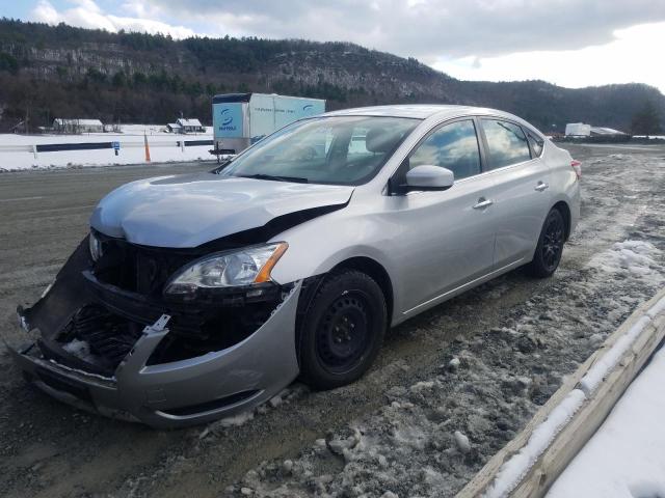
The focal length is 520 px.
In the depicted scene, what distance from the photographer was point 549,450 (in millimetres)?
2111

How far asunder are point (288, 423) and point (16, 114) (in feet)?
306

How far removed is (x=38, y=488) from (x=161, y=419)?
57 cm

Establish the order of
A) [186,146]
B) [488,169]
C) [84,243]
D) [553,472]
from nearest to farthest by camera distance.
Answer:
[553,472] < [84,243] < [488,169] < [186,146]

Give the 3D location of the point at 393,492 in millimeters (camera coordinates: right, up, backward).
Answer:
(257, -1032, -2219)

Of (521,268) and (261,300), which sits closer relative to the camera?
(261,300)

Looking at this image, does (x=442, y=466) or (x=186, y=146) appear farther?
(x=186, y=146)

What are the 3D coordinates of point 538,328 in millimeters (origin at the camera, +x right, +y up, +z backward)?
(1554, -599, -3949)

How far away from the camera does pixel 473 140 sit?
13.7ft

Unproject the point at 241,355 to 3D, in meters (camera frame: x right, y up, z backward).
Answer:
(-0.43, -0.50, -2.48)

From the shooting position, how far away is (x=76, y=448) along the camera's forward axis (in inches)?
101

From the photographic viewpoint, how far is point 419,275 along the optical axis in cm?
342

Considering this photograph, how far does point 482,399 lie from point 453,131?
2028 mm

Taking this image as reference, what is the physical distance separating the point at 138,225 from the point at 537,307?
3.25m

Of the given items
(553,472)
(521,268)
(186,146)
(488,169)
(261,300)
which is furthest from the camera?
(186,146)

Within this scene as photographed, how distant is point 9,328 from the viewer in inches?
152

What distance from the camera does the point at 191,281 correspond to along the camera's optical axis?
2.48 metres

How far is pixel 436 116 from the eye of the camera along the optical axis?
3867mm

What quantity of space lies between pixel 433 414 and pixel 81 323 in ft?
6.49

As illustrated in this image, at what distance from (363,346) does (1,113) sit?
93527 millimetres

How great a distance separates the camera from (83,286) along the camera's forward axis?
3.01 m

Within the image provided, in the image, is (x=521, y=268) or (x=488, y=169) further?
(x=521, y=268)

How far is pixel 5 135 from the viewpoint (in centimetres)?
5156
